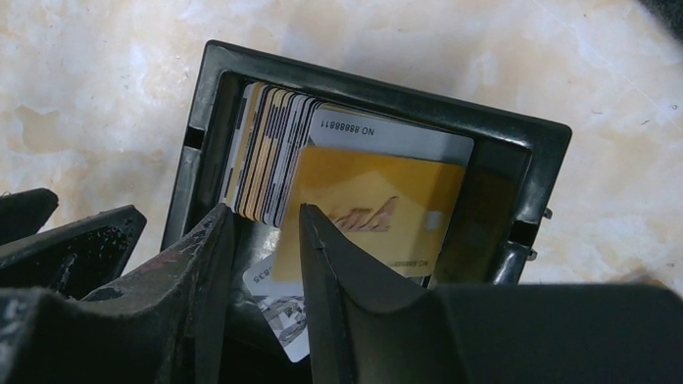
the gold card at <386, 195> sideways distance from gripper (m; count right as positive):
0.045
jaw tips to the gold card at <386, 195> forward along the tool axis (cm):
1.2
